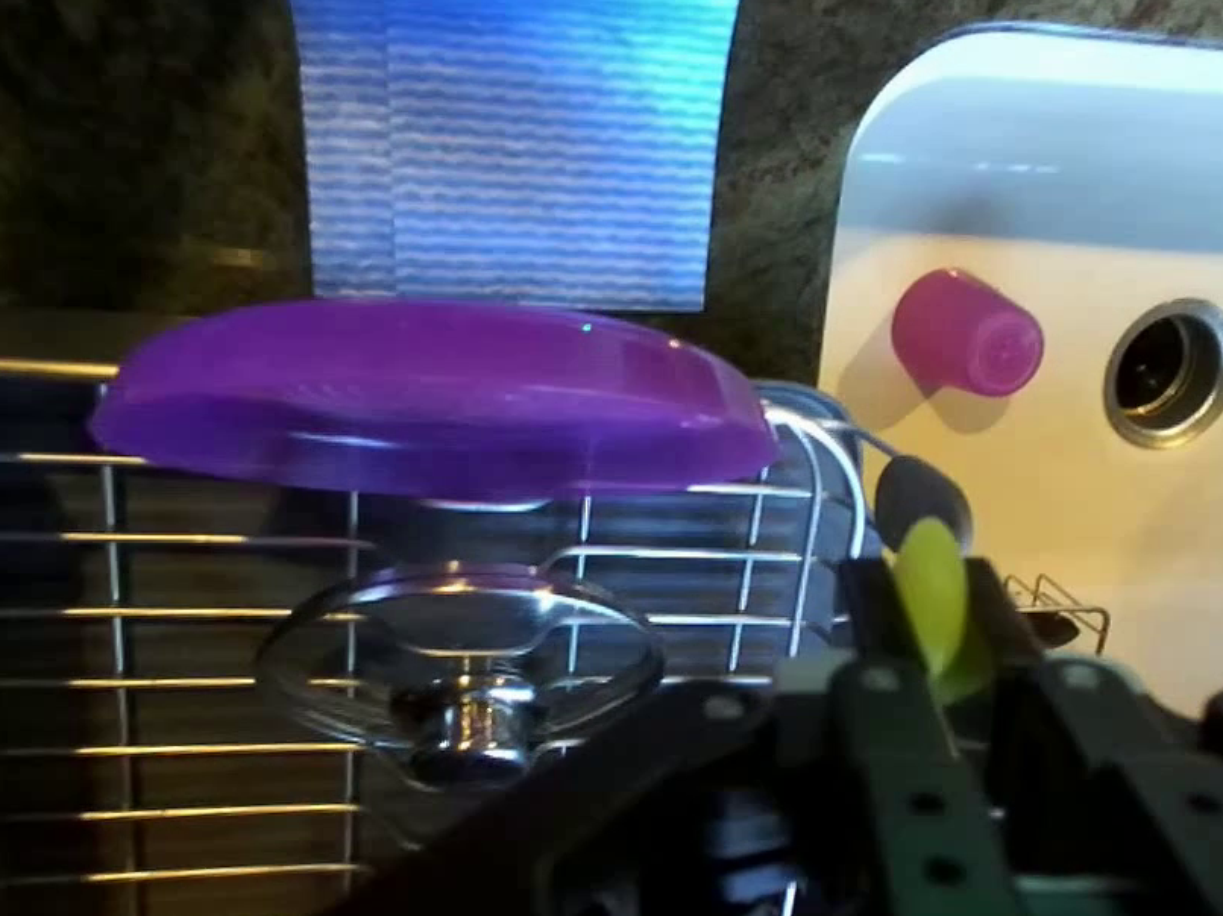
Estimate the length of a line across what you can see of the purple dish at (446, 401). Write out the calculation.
Physical span ~ 15.6 cm
Edges: (114, 379), (764, 420)
Span in the image = sqrt((764 - 114)**2 + (420 - 379)**2) = 651 px
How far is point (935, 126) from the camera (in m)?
0.653
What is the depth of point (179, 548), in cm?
42.3
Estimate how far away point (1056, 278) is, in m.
0.761
